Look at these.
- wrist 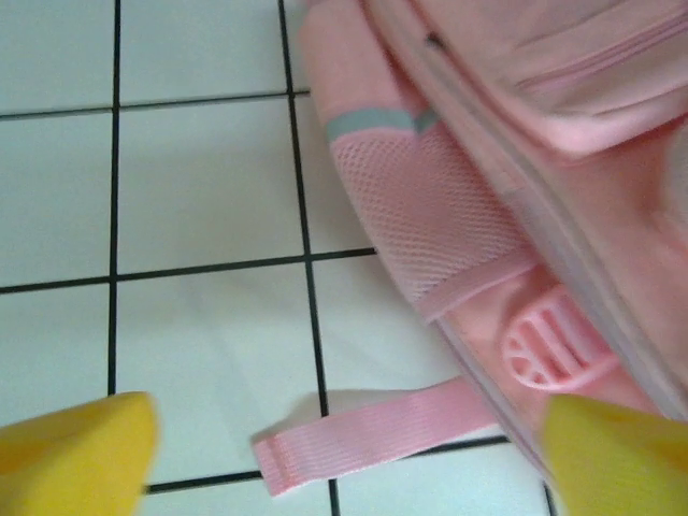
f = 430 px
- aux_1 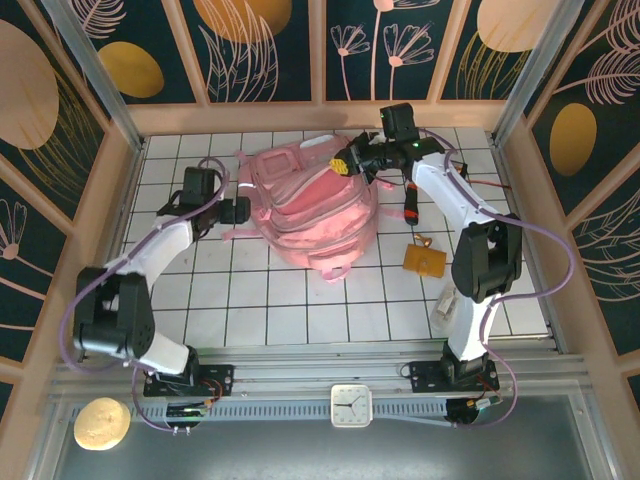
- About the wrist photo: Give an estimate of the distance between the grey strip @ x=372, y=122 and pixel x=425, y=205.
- About 2 inches.
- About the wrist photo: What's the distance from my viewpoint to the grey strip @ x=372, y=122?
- About 7 inches.
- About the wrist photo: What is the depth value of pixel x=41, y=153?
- About 9 inches.
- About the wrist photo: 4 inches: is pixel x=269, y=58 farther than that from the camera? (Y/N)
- Y.
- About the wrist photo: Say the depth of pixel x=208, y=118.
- About 9 inches.
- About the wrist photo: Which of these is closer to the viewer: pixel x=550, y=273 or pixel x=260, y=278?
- Pixel x=550, y=273.
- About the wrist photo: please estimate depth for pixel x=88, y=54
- About 10 inches.
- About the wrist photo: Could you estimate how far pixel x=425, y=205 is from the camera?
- About 7 inches.
